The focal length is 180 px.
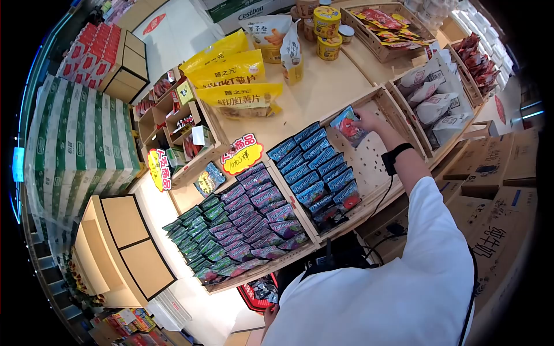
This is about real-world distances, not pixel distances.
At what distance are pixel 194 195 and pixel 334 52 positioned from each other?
95.9 cm

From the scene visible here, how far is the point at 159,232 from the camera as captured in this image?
4.744 ft

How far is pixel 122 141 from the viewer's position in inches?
46.76

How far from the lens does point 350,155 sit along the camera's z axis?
0.710 meters

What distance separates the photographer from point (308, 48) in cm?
73.2

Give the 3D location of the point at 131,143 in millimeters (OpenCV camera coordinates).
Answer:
(-1529, -286, 1316)

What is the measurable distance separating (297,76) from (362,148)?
429 millimetres

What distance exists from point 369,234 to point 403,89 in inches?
28.37

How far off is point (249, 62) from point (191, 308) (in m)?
2.345

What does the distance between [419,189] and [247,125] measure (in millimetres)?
690

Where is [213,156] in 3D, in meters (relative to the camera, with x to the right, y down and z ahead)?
(-0.295, -0.066, 0.735)

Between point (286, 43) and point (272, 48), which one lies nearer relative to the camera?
point (286, 43)

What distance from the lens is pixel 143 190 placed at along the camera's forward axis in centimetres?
148.1

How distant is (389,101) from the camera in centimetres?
60.4

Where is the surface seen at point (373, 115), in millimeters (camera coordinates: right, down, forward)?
(304, -185, 503)

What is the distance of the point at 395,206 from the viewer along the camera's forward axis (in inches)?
29.27

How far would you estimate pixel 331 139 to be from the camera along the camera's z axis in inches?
28.27

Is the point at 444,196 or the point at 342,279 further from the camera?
the point at 444,196

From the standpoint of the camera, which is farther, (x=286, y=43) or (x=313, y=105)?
(x=313, y=105)

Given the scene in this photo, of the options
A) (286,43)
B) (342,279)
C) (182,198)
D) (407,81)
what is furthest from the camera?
(182,198)

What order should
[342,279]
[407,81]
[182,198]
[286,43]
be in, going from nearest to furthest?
[342,279]
[286,43]
[407,81]
[182,198]

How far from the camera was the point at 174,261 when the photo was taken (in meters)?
1.430

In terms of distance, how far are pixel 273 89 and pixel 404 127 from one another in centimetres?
57.6
